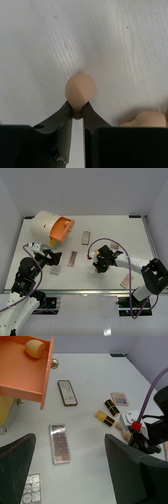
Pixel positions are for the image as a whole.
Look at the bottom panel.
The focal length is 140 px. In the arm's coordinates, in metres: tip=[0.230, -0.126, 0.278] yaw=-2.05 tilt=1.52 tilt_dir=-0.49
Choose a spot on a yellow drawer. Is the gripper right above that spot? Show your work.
Yellow drawer: at (0, 407)
Spot straight below the gripper: (44, 485)
Error right in the picture ≈ -0.118 m
Error up in the picture ≈ 0.106 m
Picture right, in the arm's axes = (cos(yaw), sin(yaw)) = (cos(-2.05), sin(-2.05)) = (-0.461, -0.887)
Picture up, in the arm's axes = (-sin(yaw), cos(yaw)) = (0.887, -0.461)
Move = error right × picture right + error up × picture up = -0.118 × (-0.461, -0.887) + 0.106 × (0.887, -0.461) = (0.148, 0.056) m
Target = tip + move = (0.230, -0.126) + (0.148, 0.056) = (0.378, -0.070) m
Length of the move = √(0.148² + 0.056²) = 0.158 m
Lined up (within 0.02 m)? 0.158 ≥ 0.02, so no
